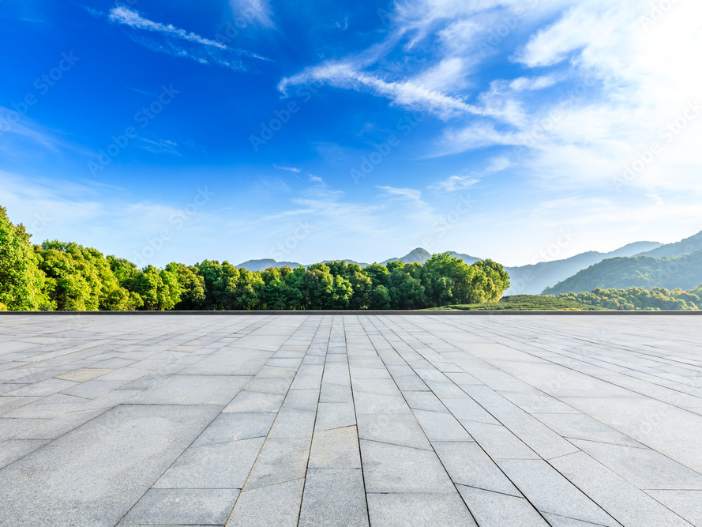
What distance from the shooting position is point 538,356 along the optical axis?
7563mm

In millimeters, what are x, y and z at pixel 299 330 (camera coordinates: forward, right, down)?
(11578, -1819, 2389)

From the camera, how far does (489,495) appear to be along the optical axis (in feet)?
8.26

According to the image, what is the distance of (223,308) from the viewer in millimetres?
58368

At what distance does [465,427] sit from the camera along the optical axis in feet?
12.2

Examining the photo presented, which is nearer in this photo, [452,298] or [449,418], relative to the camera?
[449,418]

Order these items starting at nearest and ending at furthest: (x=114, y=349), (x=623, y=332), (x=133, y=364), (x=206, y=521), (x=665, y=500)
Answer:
(x=206, y=521)
(x=665, y=500)
(x=133, y=364)
(x=114, y=349)
(x=623, y=332)

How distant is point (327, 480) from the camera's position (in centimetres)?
263

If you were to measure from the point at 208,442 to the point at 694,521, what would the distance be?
3.85 m

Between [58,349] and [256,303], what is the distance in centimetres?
5023

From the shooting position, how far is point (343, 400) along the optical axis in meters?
4.49

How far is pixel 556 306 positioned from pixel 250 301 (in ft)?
163

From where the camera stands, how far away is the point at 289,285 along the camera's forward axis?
57.7m

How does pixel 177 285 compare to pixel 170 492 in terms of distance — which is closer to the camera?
pixel 170 492

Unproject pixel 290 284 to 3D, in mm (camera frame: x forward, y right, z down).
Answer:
(58435, -10875, 3769)

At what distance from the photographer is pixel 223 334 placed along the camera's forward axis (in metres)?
10.4

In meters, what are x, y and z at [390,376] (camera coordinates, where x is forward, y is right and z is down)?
(5.78, 0.68, 1.98)

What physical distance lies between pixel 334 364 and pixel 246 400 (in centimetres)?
237

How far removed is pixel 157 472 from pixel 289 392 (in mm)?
2219

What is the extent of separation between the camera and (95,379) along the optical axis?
17.1ft

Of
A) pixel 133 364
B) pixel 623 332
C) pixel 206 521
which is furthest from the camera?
pixel 623 332

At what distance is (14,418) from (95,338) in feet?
20.9
